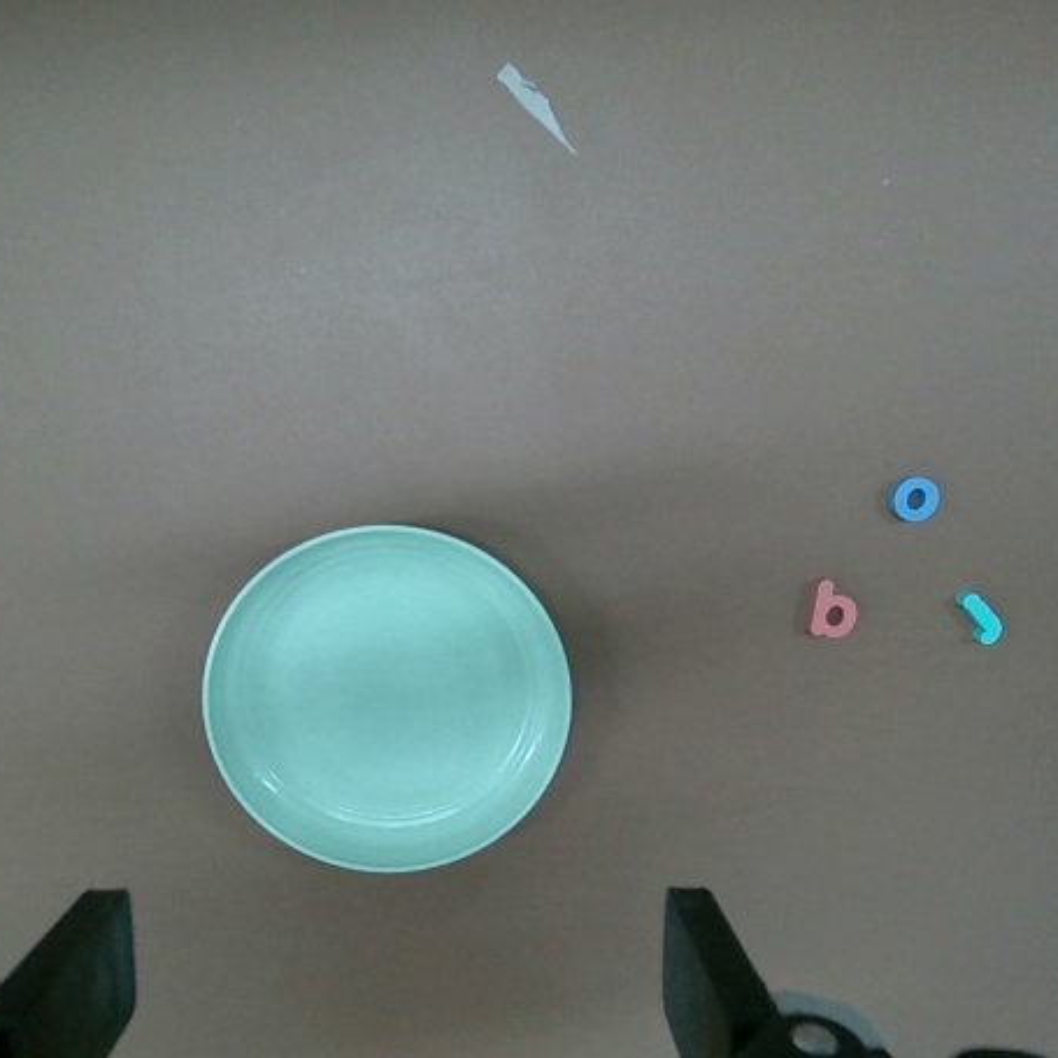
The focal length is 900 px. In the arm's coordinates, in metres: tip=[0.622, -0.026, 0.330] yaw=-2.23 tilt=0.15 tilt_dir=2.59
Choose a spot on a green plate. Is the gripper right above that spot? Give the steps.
Green plate: at (387, 675)
Where the gripper would land: (428, 545)
Offset right in the image ≈ -0.025 m
Offset up in the image ≈ -0.075 m
Image right, in the arm's axes = (cos(yaw), sin(yaw)) = (cos(-2.23), sin(-2.23)) = (-0.612, -0.790)
Image up, in the arm's axes = (-sin(yaw), cos(yaw)) = (0.790, -0.612)
Move = offset right · image right + offset up · image up = -0.025 · (-0.612, -0.790) + (-0.075) · (0.790, -0.612) = (-0.044, 0.066) m
Target = tip + move = (0.622, -0.026) + (-0.044, 0.066) = (0.578, 0.040) m
Distance to move = √((-0.044)² + 0.066²) = 0.079 m
Lined up (within 0.02 m)? 0.079 ≥ 0.02, so no
